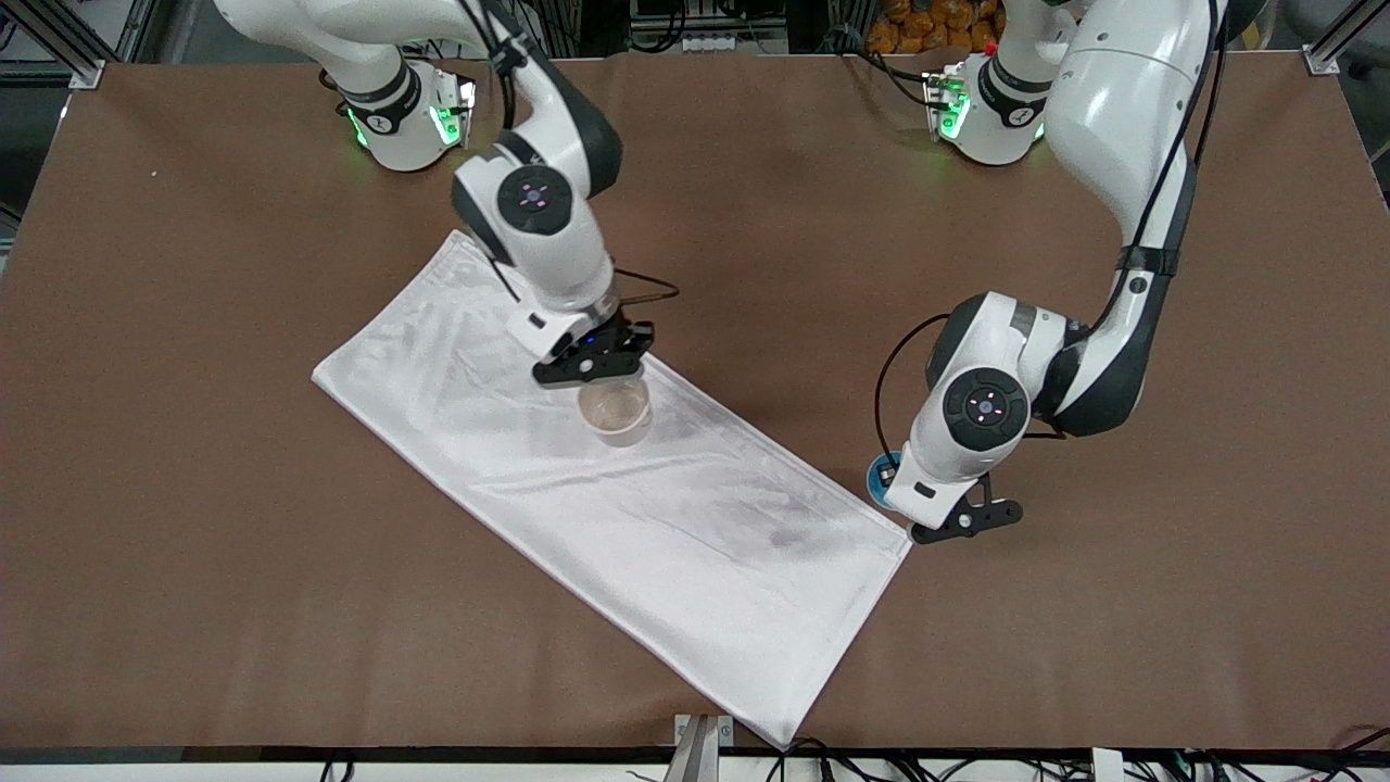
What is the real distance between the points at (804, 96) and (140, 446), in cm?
124.6
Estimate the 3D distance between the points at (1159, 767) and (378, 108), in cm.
147.1
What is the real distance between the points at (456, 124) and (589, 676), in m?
0.968
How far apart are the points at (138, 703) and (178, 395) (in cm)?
45.3
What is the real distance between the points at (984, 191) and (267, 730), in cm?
136.9
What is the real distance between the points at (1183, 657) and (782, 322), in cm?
73.1
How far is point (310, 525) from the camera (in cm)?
106.6
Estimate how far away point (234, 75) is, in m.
1.348
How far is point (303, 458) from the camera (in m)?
1.100
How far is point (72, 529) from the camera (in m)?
1.067
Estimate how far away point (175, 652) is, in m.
1.003
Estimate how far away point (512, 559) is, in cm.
104.4
